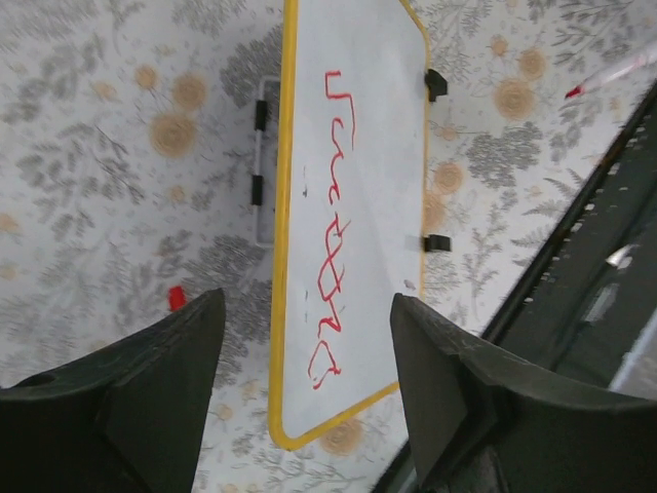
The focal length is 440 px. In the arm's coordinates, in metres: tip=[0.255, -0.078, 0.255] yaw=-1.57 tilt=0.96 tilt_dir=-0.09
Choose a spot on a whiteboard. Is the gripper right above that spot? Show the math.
Whiteboard: pixel (353, 95)
Spot straight below the gripper: (290, 300)
Offset right in the picture ~ 0.041 m
Offset up in the picture ~ 0.123 m
Picture right, in the arm's axes = (cos(yaw), sin(yaw)) = (cos(-1.57), sin(-1.57)) = (0.001, -1.000)
Picture up, in the arm's axes = (-sin(yaw), cos(yaw)) = (1.000, 0.001)
Move = offset right * picture right + offset up * picture up = 0.041 * (0.001, -1.000) + 0.123 * (1.000, 0.001) = (0.123, -0.041) m
Goal = tip + move = (0.255, -0.078) + (0.123, -0.041) = (0.378, -0.119) m
Distance to move = sqrt(0.123**2 + (-0.041)**2) = 0.130 m
Lined up (within 0.02 m)? 0.130 >= 0.02, so no
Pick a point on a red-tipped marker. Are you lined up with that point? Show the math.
Red-tipped marker: pixel (175, 293)
Spot straight below the gripper: (290, 300)
Offset right in the picture ~ -0.084 m
Offset up in the picture ~ 0.000 m
Picture right, in the arm's axes = (cos(yaw), sin(yaw)) = (cos(-1.57), sin(-1.57)) = (0.001, -1.000)
Picture up, in the arm's axes = (-sin(yaw), cos(yaw)) = (1.000, 0.001)
Move = offset right * picture right + offset up * picture up = -0.084 * (0.001, -1.000) + 0.000 * (1.000, 0.001) = (0.000, 0.084) m
Goal = tip + move = (0.255, -0.078) + (0.000, 0.084) = (0.255, 0.006) m
Distance to move = sqrt(0.000**2 + 0.084**2) = 0.084 m
Lined up (within 0.02 m)? 0.084 >= 0.02, so no
